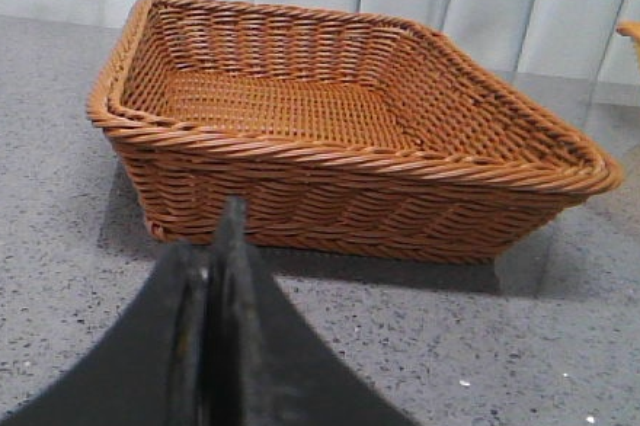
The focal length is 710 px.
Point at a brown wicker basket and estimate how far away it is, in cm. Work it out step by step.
Location: (333, 178)
Edge pixels: (88, 111), (607, 153)
Size in the image = √((607 - 88)² + (153 - 111)²) = 521 px
True size ≈ 23.9 cm
Distance = focal length · true size / size in the image = 710 · 23.9 / 521 = 32.6 cm
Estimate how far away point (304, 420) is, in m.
0.067
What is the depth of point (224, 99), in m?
0.538
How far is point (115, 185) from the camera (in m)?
0.396
